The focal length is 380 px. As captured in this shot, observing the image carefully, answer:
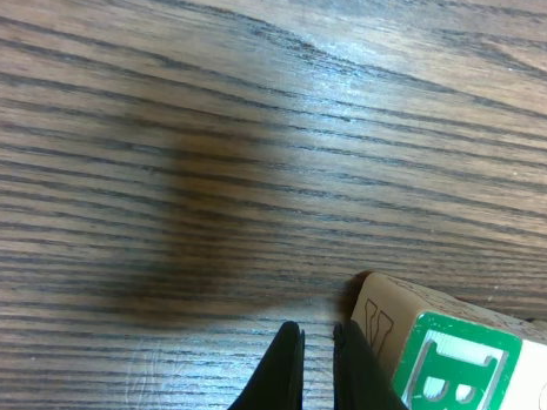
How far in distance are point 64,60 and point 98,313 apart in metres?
0.064

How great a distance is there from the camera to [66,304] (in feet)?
0.348

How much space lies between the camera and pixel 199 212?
105 millimetres

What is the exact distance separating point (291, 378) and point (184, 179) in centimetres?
5.8

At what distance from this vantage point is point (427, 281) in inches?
4.44

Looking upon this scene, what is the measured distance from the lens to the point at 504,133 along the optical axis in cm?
10.7

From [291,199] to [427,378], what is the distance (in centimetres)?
5.5

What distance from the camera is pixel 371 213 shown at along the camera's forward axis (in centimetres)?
10.8

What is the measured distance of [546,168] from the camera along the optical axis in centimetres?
11.0

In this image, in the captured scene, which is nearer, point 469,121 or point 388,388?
point 388,388

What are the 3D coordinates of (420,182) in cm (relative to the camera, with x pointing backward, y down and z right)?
(-10.7, -0.7, 4.3)

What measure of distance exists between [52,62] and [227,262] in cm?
6.5

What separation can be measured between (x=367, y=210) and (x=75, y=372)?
0.092 m

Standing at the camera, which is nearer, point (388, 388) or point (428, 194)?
point (388, 388)

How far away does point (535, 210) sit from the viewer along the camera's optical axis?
0.112 meters

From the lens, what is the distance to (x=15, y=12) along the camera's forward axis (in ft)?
0.310

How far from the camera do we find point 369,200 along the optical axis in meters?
0.107

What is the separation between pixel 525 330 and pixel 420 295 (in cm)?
3.1

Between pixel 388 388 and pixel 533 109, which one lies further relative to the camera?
pixel 533 109

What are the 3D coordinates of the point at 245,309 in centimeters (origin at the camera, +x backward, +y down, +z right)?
(-11.0, 3.0, -0.8)

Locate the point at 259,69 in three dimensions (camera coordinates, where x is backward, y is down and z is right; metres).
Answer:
(-0.100, -0.035, -0.003)
